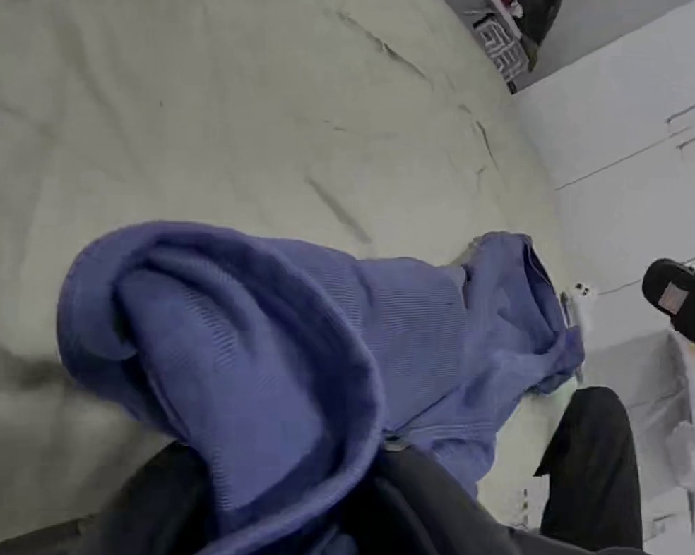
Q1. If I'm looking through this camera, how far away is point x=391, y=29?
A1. The depth of point x=391, y=29 is 406 millimetres.

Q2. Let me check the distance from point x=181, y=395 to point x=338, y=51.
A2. Point x=338, y=51 lies at a distance from point x=181, y=395 of about 277 millimetres.

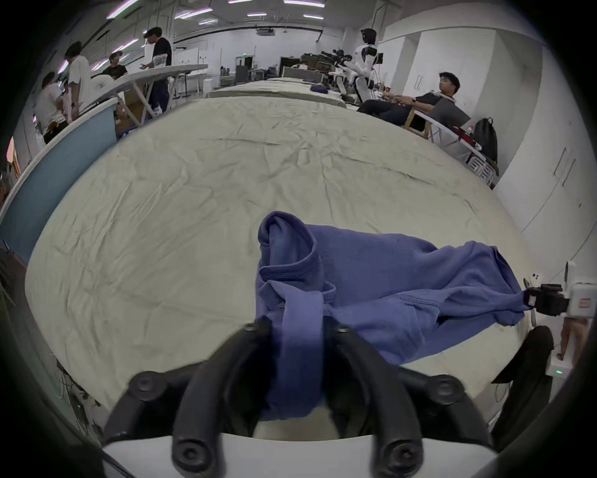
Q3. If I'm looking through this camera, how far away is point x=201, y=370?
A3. The depth of point x=201, y=370 is 54 millimetres.

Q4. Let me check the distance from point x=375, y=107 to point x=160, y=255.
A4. Point x=160, y=255 lies at a distance from point x=375, y=107 of about 1911 millimetres.

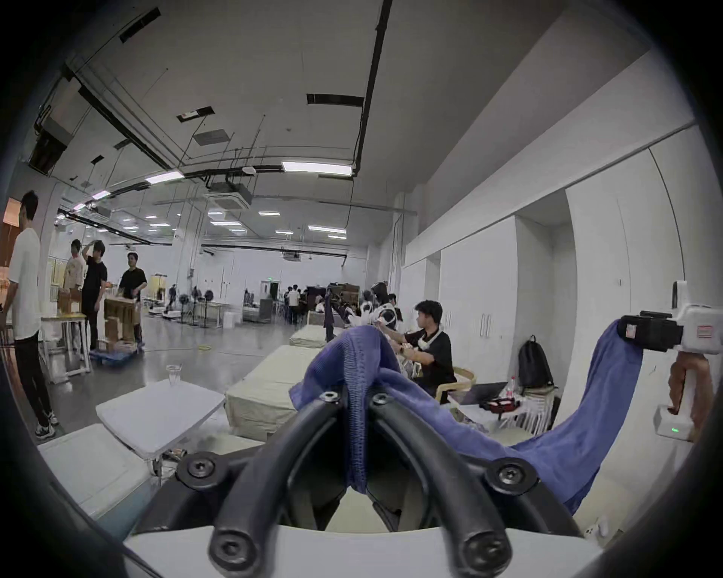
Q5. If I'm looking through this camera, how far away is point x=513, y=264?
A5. The depth of point x=513, y=264 is 1799 millimetres.

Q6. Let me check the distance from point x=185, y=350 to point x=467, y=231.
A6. Point x=467, y=231 lies at a distance from point x=185, y=350 of about 5232 millimetres.

